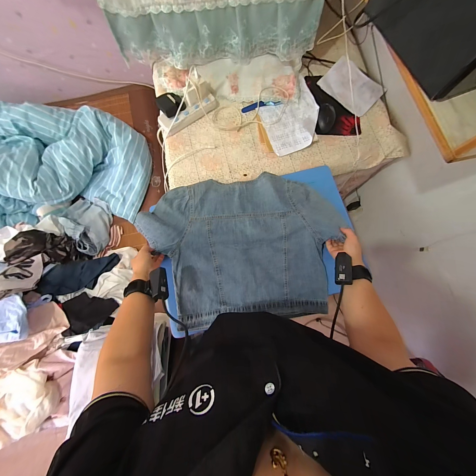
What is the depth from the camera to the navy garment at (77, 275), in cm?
81.3
